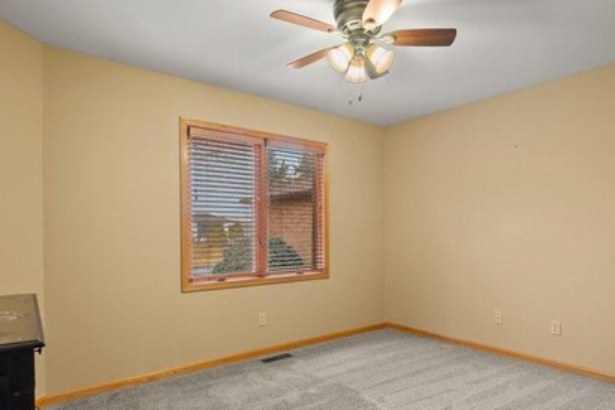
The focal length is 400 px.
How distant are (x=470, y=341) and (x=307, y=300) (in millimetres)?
1767

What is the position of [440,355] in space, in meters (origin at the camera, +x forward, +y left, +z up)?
(3.76, -1.30, -1.47)

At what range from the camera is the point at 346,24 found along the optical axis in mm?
2384

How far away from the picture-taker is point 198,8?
99.0 inches

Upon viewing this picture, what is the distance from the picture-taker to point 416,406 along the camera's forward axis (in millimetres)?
2647

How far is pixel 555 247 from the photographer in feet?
11.4

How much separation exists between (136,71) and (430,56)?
7.64 ft

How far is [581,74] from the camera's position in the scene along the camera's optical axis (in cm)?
341

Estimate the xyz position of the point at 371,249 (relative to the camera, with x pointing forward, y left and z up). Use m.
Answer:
(4.95, -0.81, -0.57)

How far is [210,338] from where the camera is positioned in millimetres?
3610

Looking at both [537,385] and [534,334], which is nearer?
[537,385]

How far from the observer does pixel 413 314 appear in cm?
464

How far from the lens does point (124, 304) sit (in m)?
3.22

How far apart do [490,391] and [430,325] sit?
158 cm

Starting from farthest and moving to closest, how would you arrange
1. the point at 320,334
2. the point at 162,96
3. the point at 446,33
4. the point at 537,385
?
the point at 320,334 > the point at 162,96 > the point at 537,385 > the point at 446,33

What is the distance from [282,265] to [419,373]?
1713mm

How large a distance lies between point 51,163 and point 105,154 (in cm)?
37

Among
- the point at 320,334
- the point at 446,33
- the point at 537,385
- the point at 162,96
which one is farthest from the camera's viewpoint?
the point at 320,334

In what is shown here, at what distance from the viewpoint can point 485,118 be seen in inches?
161

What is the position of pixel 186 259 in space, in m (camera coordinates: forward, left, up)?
(3.54, 1.05, -0.49)

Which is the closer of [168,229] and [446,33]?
[446,33]

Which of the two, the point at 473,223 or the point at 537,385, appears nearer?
the point at 537,385

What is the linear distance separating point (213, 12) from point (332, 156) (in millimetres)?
2330
